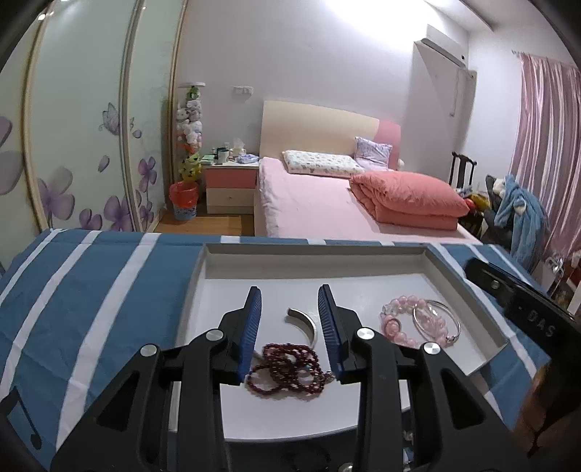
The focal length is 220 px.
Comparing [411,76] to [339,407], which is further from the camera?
[411,76]

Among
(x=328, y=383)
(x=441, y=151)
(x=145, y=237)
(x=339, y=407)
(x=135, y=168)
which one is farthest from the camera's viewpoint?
(x=441, y=151)

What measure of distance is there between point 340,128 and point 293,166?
0.747 meters

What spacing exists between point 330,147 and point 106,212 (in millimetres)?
1974

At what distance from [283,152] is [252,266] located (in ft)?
6.300

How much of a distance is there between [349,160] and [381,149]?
0.427 metres

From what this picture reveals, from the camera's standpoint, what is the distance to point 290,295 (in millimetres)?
246

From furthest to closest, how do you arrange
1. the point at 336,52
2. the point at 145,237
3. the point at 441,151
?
1. the point at 441,151
2. the point at 336,52
3. the point at 145,237

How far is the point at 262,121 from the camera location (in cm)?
187.3

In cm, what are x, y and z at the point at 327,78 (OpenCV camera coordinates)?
(36.8, -154.3, 178.6)

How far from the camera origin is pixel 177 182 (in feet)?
6.519

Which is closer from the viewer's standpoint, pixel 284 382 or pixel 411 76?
pixel 284 382

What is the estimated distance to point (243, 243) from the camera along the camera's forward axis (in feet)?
0.879

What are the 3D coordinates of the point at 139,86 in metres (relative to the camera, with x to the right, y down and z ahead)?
(-1.028, -1.019, 1.008)

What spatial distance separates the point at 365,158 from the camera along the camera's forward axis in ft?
6.743

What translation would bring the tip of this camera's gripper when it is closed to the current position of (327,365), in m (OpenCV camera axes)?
(0.034, 0.081, 0.043)

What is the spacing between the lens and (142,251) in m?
0.277

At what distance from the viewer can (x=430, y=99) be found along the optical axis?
195.7cm

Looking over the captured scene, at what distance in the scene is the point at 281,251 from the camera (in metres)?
0.276

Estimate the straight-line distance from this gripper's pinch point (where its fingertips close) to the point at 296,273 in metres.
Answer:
0.146

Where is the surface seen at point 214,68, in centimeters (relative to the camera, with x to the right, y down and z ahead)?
(-70.5, -156.0, 157.6)

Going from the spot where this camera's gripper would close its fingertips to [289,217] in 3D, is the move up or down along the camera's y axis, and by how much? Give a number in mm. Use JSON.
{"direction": "up", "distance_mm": 125}

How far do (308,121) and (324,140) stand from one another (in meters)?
0.245

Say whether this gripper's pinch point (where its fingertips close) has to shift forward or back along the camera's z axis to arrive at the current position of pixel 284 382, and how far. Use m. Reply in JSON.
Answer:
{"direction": "forward", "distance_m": 0.021}

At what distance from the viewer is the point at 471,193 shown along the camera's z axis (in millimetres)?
1793

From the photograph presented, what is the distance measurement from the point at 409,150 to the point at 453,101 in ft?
3.636
